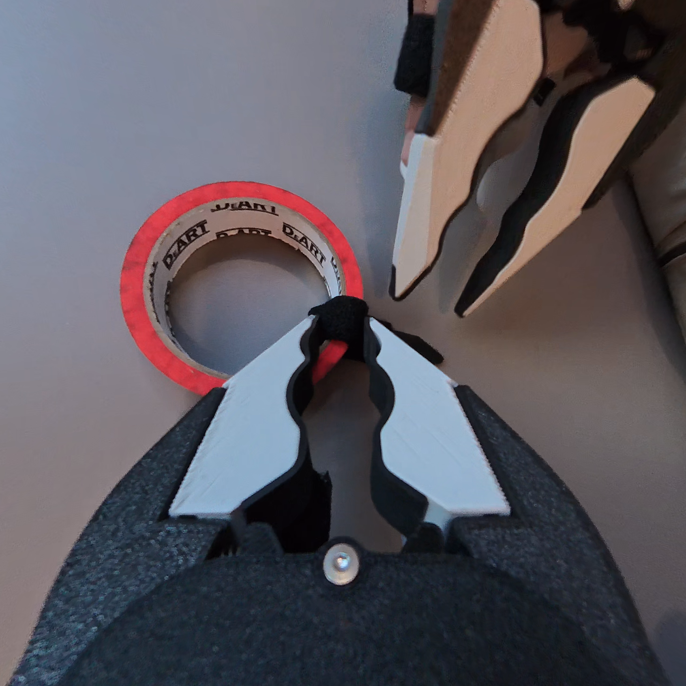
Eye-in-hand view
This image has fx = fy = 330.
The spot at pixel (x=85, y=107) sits 16.8 centimeters from the camera.
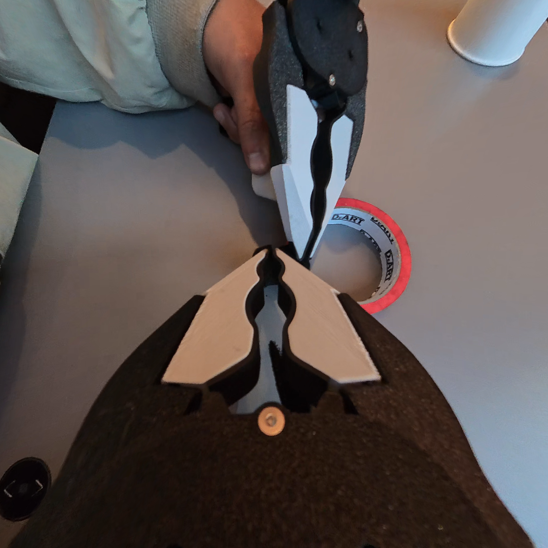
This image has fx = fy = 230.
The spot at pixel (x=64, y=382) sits 17.1 centimeters from the camera.
